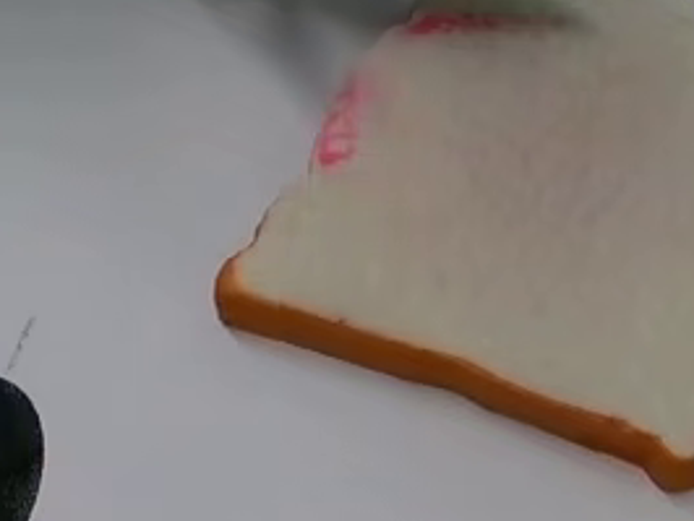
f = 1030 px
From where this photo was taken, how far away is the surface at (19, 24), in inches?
11.5 in
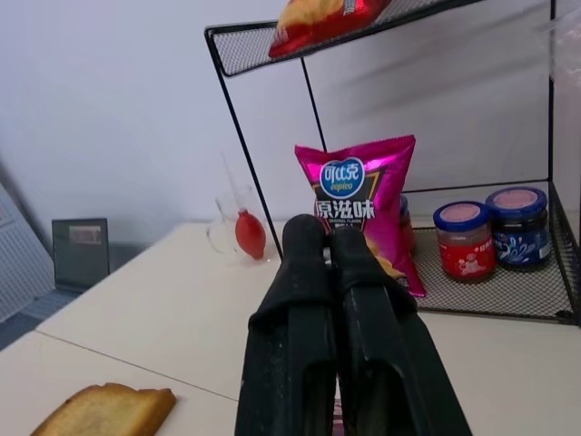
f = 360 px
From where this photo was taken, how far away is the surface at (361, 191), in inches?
15.6 in
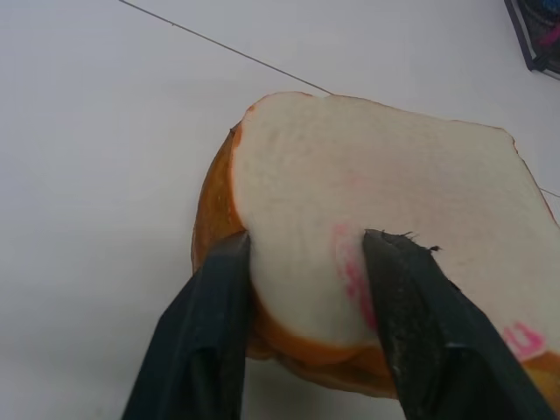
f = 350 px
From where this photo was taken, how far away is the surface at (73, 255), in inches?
4.2 in
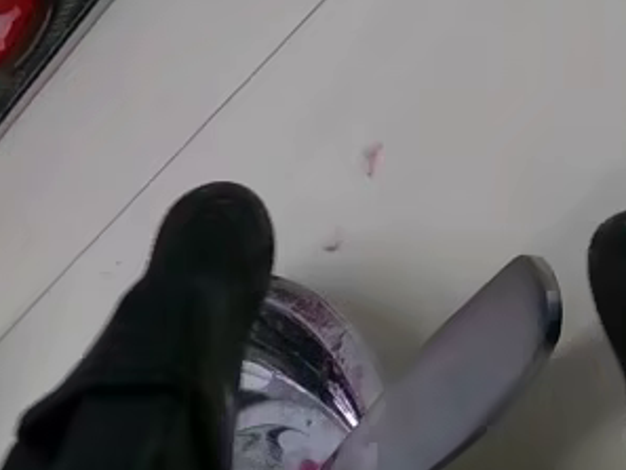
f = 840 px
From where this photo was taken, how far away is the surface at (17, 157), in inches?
16.1 in
